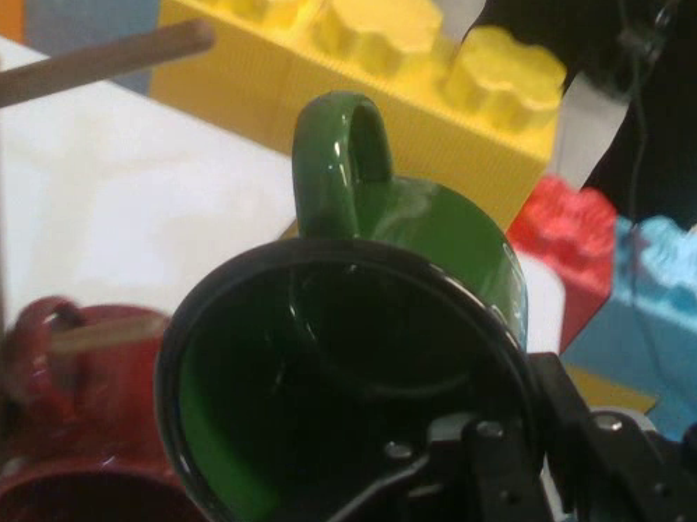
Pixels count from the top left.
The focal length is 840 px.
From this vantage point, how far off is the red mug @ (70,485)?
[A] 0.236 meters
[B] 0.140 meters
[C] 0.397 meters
[C] 0.397 meters
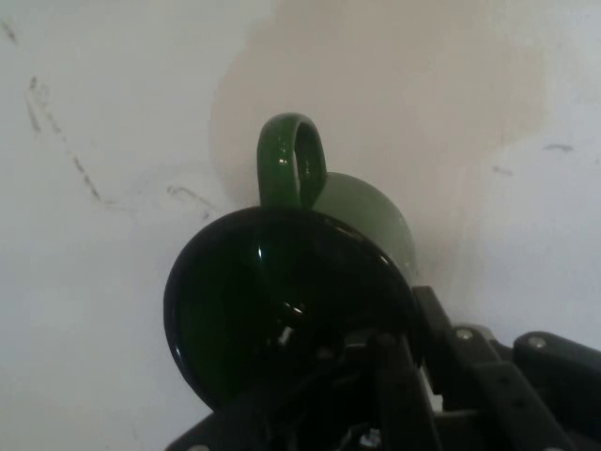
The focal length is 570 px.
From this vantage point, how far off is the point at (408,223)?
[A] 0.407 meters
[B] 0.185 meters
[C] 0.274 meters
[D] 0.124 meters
[C] 0.274 meters
